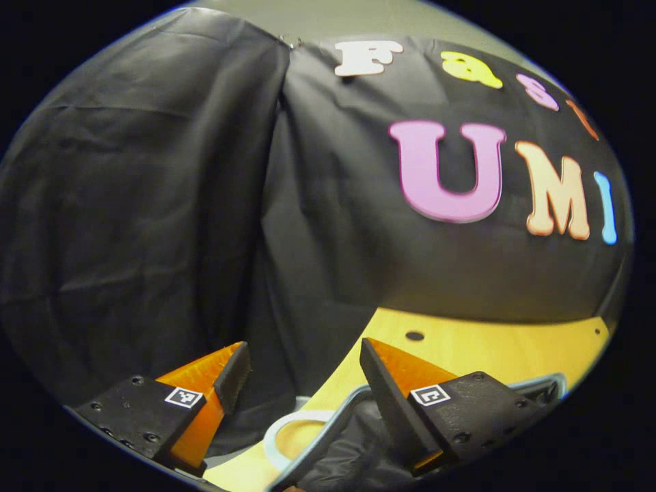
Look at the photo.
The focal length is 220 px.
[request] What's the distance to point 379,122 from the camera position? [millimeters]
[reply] I'd estimate 497 mm.
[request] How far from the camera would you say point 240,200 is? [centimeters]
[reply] Close to 55.5 cm.
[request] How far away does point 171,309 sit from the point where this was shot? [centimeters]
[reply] Somewhere near 37.7 cm.
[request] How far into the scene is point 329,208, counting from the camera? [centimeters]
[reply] Depth: 61.6 cm.
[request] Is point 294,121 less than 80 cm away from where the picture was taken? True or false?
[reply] True
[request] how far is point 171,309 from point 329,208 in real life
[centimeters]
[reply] Roughly 51.2 cm in a straight line.
